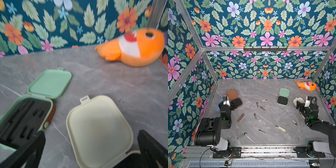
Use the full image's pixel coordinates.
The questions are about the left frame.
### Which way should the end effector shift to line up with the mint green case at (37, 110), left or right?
I'd say left.

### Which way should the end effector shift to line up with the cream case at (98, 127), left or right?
I'd say right.

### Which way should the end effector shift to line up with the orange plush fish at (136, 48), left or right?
I'd say right.

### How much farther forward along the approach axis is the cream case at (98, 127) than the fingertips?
Still 59 millimeters.

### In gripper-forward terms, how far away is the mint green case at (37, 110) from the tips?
About 109 millimeters along the axis.

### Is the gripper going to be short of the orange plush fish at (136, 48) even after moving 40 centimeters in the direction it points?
Nope

